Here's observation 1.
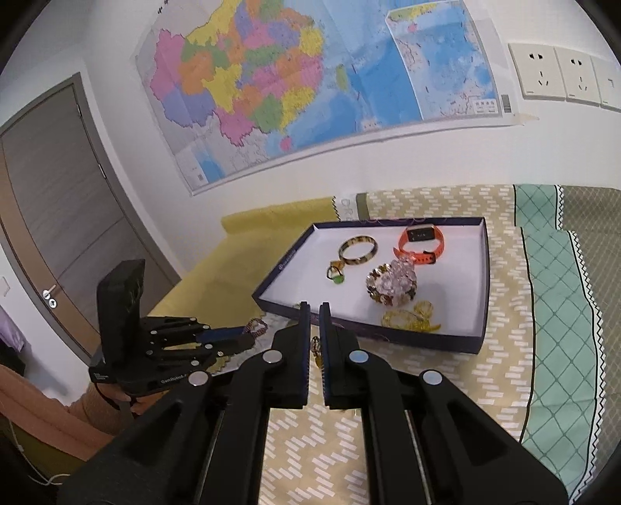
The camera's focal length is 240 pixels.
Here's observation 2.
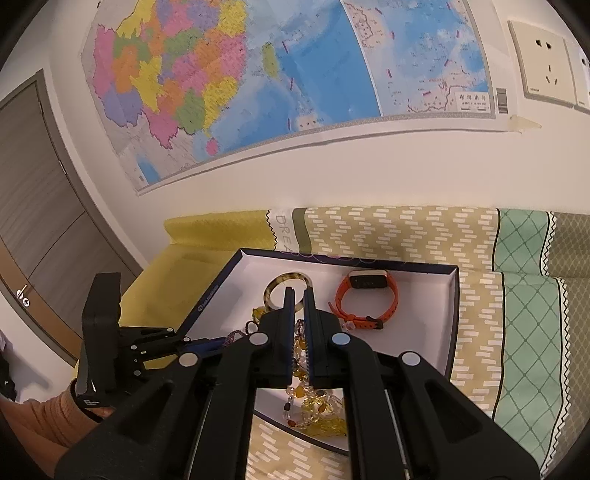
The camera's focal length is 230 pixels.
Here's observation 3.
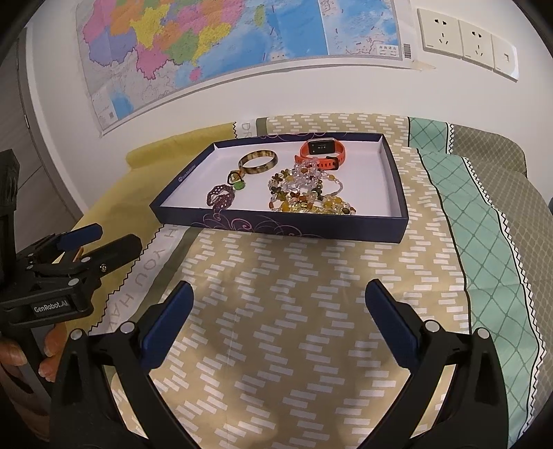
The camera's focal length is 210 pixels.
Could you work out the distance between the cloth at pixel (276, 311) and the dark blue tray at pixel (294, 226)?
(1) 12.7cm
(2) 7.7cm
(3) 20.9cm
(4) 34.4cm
(2)

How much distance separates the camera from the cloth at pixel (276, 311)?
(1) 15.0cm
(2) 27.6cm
(1)

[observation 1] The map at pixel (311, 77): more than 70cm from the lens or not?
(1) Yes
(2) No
(2)

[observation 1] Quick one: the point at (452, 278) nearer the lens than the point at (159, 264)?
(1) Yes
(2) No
(1)

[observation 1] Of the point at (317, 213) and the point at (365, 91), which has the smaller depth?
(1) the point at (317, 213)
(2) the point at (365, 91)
(2)

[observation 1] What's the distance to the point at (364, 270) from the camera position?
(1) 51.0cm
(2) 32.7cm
(2)

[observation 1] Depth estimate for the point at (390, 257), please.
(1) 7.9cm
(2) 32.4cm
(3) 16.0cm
(2)

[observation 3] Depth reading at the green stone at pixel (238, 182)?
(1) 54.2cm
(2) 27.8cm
(2)

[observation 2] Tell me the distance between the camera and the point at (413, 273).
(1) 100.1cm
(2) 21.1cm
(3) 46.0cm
(2)

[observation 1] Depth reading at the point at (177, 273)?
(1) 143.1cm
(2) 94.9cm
(1)

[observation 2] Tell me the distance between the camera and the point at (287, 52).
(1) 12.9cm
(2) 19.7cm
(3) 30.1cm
(2)

